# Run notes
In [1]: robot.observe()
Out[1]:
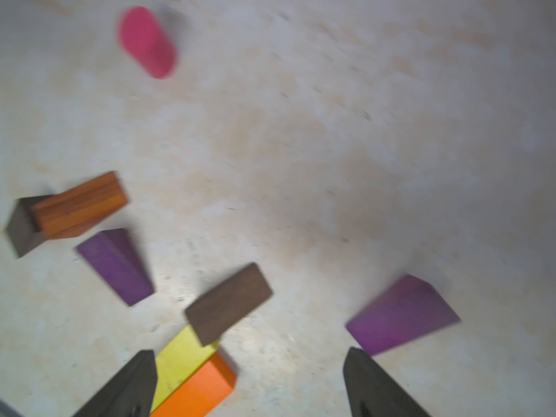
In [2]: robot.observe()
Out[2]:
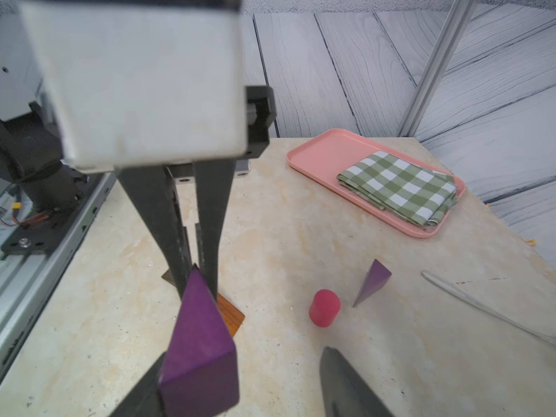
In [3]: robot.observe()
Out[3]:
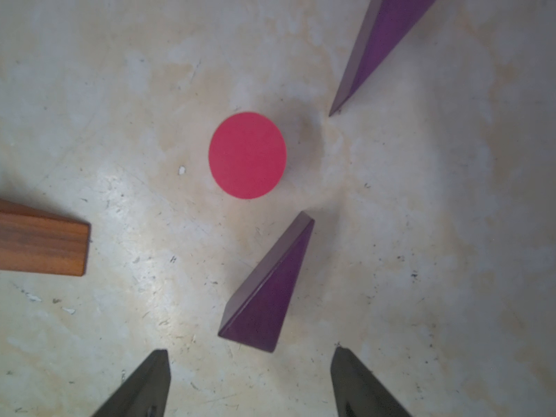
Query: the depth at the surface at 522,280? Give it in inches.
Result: 5.4
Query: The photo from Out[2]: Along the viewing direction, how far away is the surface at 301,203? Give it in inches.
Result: 16.9
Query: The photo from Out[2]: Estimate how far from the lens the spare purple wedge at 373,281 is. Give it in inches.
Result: 11.6
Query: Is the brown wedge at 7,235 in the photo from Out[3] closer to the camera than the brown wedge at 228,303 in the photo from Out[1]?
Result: yes
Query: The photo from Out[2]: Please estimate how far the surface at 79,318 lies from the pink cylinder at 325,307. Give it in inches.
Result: 11.3
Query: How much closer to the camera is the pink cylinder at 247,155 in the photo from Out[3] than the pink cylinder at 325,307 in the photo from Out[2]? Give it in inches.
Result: 6.7
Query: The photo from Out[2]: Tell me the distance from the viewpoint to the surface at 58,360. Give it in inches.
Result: 8.4
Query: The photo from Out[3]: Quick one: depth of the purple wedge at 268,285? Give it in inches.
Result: 4.1
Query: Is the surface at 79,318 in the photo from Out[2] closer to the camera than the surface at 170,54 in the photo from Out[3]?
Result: no
